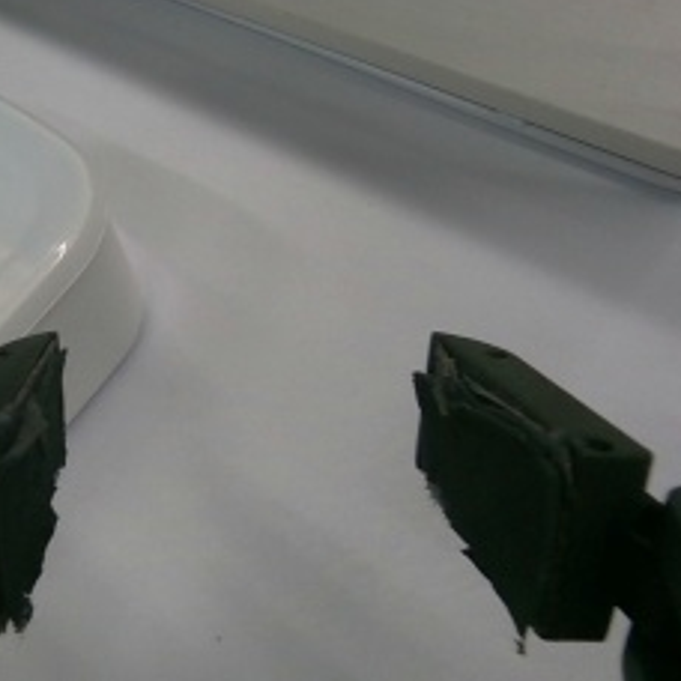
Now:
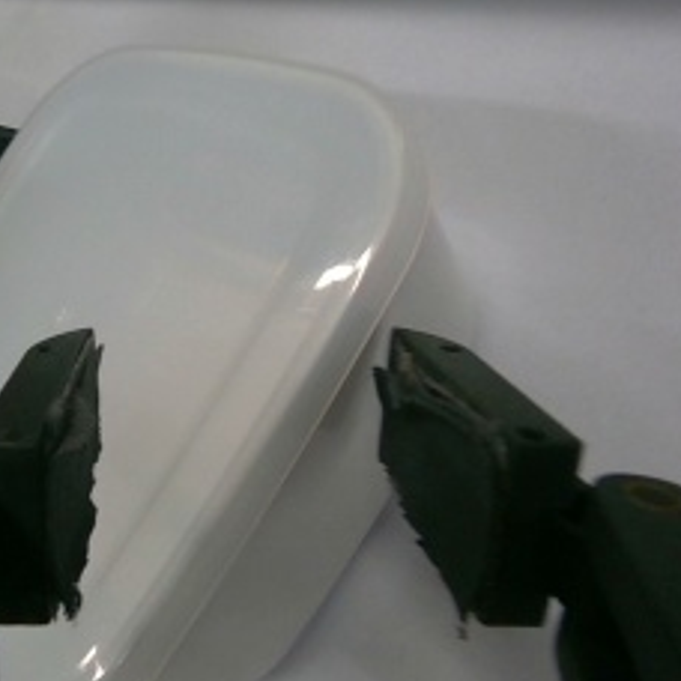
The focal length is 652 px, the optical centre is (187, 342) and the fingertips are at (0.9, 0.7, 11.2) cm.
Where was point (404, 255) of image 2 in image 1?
[89, 248]
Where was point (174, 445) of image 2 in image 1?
out of view
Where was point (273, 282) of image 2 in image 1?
out of view
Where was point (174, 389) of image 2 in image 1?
out of view
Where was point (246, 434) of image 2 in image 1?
out of view
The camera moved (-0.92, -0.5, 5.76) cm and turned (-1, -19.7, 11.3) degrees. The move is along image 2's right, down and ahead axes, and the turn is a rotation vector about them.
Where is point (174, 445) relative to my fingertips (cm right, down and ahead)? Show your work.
Same point in image 1: out of view, so can't triangulate
Depth ≈ 10.5 cm
Right of the camera = (x - centre x) × depth / focal length = (174 - 187) × 10.5 / 652 = -0.2 cm
Down from the camera = (y - centre y) × depth / focal length = (445 - 342) × 10.5 / 652 = 1.7 cm
Offset = (right, down, depth) - fingertips = (-0.2, 1.7, 10.5) - (0.9, 0.7, 11.2) = (-1.1, 1.0, -0.7) cm
If I closed now, would that point be between the fingertips? yes
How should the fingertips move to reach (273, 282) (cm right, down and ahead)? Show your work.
Same point in image 1: out of view, so can't triangulate
Depth ≈ 10.5 cm
Right of the camera = (x - centre x) × depth / focal length = (273 - 187) × 10.5 / 652 = 1.4 cm
Down from the camera = (y - centre y) × depth / focal length = (282 - 342) × 10.5 / 652 = -1.0 cm
Offset = (right, down, depth) - fingertips = (1.4, -1.0, 10.5) - (0.9, 0.7, 11.2) = (0.5, -1.7, -0.7) cm
If I closed now, would that point be between the fingertips? maybe
